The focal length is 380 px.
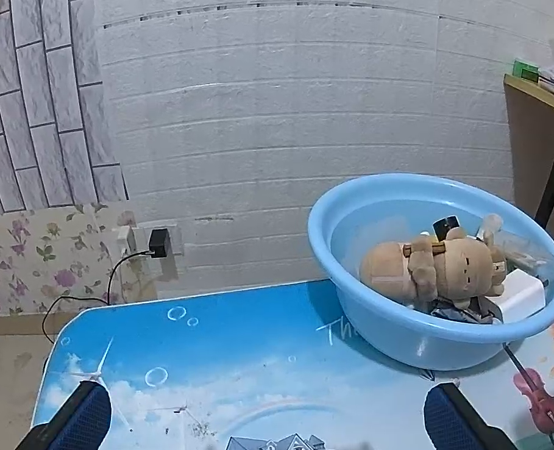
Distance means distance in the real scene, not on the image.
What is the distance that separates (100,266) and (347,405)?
83.2 centimetres

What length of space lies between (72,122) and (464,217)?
0.757 m

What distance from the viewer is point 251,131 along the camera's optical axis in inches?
30.30

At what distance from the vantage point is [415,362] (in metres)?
0.282

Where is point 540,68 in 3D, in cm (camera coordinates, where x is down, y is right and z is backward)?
(-36.4, 57.0, -61.6)

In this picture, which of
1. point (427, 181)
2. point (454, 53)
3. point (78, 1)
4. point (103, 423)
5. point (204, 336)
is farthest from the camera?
point (454, 53)

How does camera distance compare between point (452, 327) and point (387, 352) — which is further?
point (387, 352)

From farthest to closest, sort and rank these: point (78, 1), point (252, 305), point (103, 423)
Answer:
point (78, 1) → point (252, 305) → point (103, 423)

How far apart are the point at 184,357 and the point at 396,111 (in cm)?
67.8

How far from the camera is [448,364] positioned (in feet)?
0.895

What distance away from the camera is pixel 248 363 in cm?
31.3

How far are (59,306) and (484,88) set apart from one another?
1.295 meters

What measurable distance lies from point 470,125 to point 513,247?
2.050 feet

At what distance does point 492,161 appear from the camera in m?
0.844

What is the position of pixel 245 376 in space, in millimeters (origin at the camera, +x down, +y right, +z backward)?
(129, -27, -301)

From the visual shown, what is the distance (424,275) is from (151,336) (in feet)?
0.851

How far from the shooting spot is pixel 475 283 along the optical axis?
0.774 feet

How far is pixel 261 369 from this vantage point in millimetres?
307

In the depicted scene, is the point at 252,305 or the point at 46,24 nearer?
the point at 252,305

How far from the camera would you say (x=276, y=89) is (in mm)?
727

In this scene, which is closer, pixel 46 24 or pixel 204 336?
pixel 204 336

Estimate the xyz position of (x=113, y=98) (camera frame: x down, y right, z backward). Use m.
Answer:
(-0.272, -0.333, -0.695)

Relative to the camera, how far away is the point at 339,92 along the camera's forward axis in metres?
0.741
